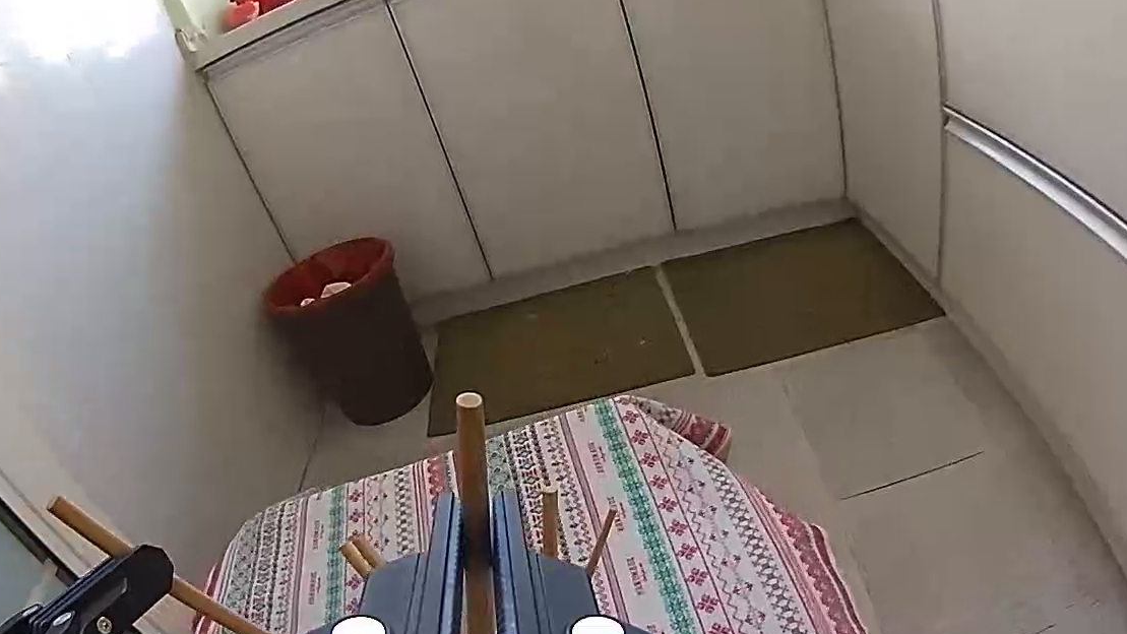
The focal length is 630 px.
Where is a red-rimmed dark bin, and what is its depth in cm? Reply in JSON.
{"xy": [356, 341], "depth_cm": 111.3}
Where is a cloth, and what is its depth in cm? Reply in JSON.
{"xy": [705, 566], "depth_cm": 48.2}
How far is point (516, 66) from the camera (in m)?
1.062
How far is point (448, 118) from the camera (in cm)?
112.7
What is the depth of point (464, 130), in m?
1.143
